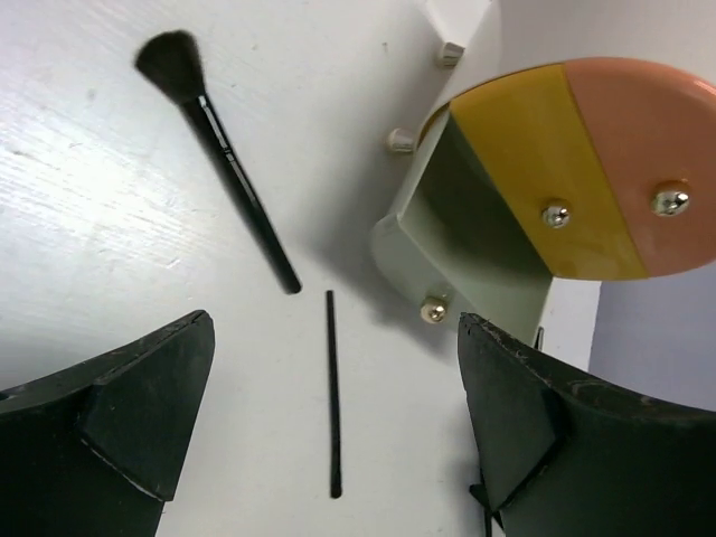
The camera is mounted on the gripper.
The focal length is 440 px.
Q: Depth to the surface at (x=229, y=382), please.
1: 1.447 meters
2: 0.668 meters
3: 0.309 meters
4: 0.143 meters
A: 3
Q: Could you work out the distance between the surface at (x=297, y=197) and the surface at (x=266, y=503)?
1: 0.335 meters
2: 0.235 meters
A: 2
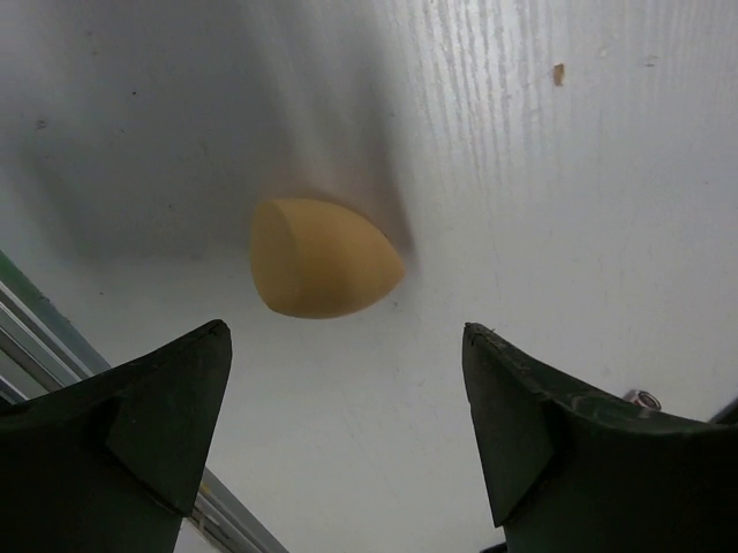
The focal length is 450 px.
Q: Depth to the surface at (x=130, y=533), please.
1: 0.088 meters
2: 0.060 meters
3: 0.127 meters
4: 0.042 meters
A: 1
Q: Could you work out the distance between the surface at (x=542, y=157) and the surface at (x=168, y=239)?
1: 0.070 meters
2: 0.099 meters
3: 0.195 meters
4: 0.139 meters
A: 4
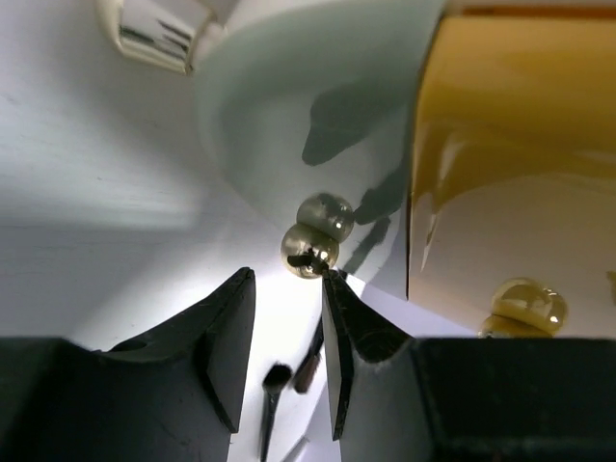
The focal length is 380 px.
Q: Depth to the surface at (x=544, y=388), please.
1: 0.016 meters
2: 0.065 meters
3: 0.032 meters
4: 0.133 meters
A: 3
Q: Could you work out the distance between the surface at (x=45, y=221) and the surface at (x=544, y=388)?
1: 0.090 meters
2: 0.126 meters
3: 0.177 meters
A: 2
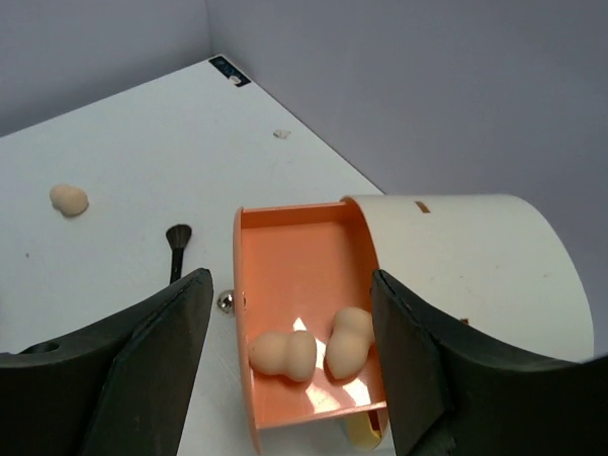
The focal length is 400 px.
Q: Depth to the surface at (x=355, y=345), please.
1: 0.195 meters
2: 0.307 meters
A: 2
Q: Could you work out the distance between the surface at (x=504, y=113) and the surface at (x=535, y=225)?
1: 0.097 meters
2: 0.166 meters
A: 2
